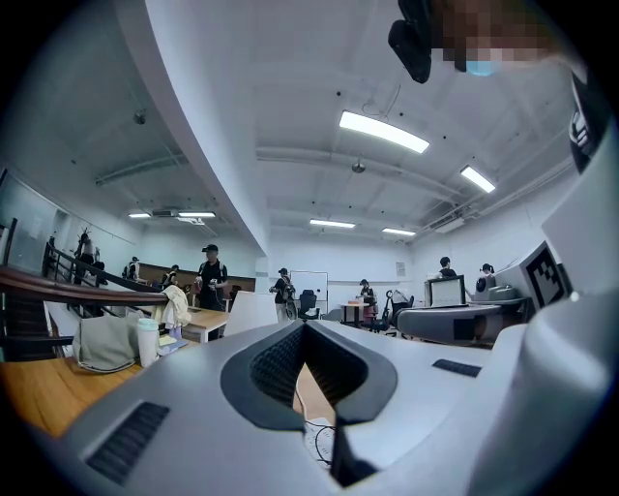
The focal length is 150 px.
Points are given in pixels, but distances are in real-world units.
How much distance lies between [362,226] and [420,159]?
8.871 ft

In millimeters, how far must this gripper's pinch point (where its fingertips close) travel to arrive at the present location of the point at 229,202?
1992

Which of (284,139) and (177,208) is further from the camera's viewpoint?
(177,208)

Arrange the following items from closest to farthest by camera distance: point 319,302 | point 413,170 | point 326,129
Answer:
point 326,129 < point 413,170 < point 319,302

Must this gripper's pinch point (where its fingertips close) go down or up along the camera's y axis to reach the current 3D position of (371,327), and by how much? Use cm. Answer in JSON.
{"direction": "down", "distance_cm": 157.5}

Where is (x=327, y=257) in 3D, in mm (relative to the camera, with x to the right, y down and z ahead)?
(647, 290, 4743)

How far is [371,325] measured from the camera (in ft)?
8.688

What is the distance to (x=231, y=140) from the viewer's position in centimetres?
138.1

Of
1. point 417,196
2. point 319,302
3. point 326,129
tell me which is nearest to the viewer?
point 326,129

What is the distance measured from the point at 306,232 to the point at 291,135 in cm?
309.5

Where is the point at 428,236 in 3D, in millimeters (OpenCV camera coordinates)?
(4361, -414, 4371)

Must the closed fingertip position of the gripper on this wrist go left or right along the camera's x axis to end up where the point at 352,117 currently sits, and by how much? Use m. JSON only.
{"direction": "right", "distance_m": 0.459}

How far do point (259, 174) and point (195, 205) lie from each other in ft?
7.730

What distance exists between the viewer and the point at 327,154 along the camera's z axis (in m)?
2.304

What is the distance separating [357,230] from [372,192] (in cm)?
171.0

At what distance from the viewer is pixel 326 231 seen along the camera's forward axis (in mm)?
4817

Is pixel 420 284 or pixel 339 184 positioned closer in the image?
pixel 339 184

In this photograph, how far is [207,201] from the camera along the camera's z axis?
3.326 m

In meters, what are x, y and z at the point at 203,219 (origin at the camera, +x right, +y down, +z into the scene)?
(-3.100, -0.865, 3.789)

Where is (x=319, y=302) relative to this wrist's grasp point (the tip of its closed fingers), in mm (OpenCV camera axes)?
(358, 1601, 4172)

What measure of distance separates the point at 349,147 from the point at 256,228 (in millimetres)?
2430

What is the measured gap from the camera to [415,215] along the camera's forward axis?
3.977 m

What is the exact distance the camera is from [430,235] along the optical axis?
169.29 inches

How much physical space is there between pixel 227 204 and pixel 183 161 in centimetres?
169.5

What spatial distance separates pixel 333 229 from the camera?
4.773 meters

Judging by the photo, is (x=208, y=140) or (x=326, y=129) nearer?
(x=208, y=140)

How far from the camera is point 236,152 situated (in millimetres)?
1576
